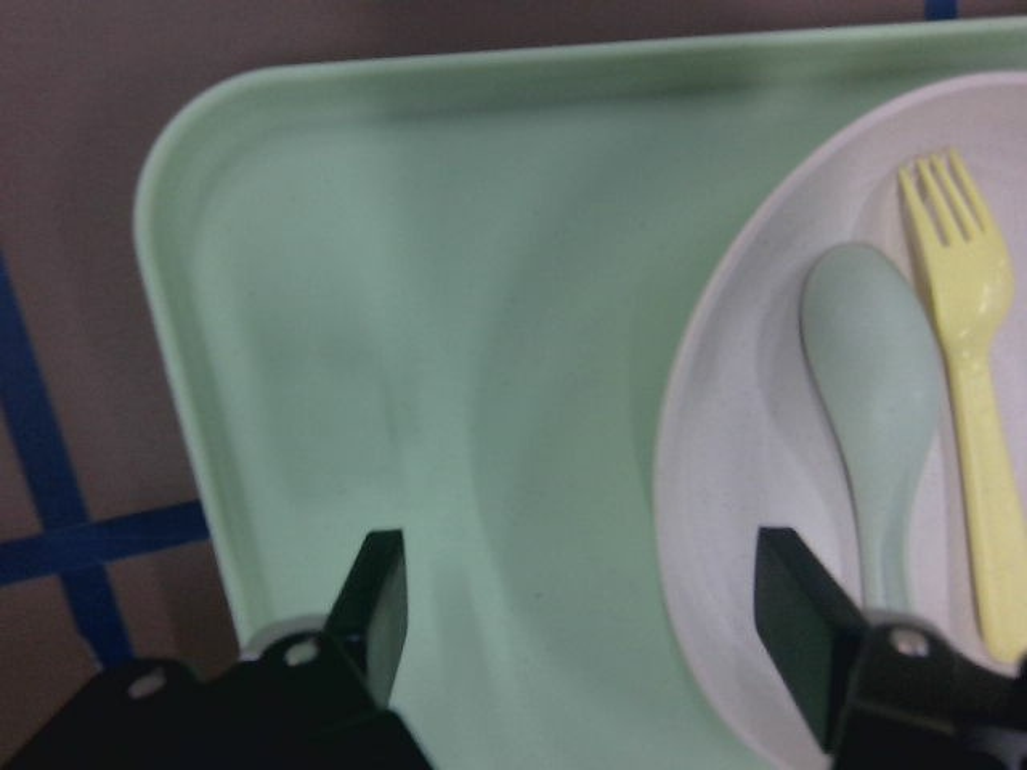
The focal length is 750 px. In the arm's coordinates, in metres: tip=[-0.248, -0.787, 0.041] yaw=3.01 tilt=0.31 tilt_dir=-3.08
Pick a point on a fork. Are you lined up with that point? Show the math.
Fork: pixel (960, 252)
Where the gripper would land: (532, 512)
Error right in the picture ≈ 0.113 m
Error up in the picture ≈ 0.064 m
Picture right, in the arm's axes = (cos(yaw), sin(yaw)) = (cos(3.01), sin(3.01)) = (-0.991, 0.131)
Picture up, in the arm's axes = (-sin(yaw), cos(yaw)) = (-0.131, -0.991)
Move = error right × picture right + error up × picture up = 0.113 × (-0.991, 0.131) + 0.064 × (-0.131, -0.991) = (-0.120, -0.049) m
Target = tip + move = (-0.248, -0.787) + (-0.120, -0.049) = (-0.368, -0.836) m
Distance to move = √((-0.120)² + (-0.049)²) = 0.130 m
Lined up (within 0.02 m)? 0.130 ≥ 0.02, so no
